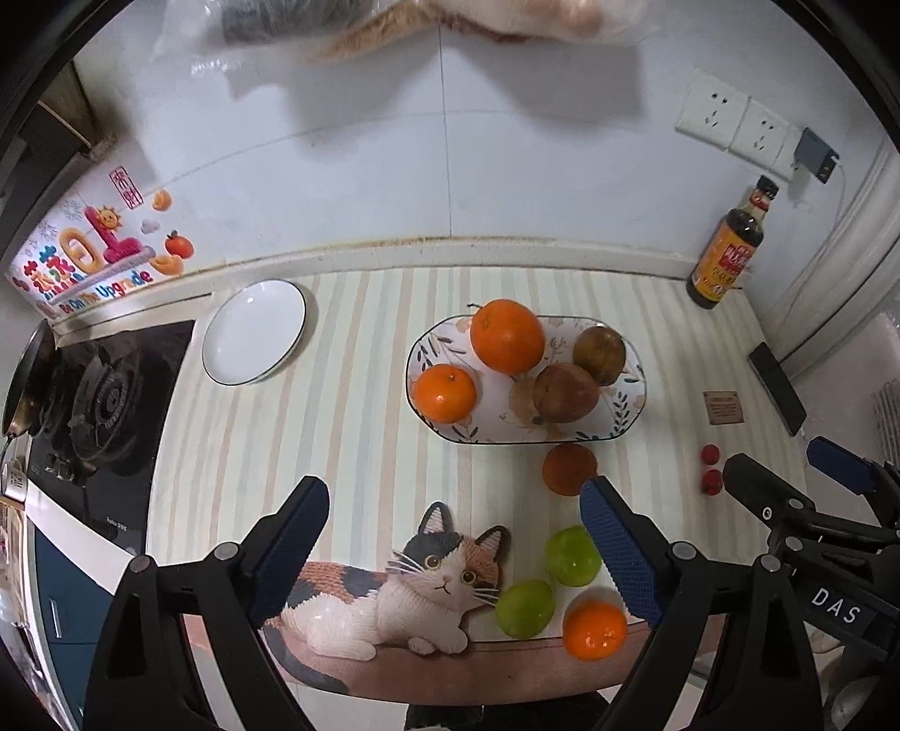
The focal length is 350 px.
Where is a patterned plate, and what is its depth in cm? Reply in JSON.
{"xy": [504, 417], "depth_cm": 36.5}
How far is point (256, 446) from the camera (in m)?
0.365
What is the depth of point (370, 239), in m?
0.443
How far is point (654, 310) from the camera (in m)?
0.435
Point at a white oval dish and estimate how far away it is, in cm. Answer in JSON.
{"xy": [254, 331], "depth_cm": 43.1}
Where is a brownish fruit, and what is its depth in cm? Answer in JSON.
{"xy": [567, 394], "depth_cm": 31.4}
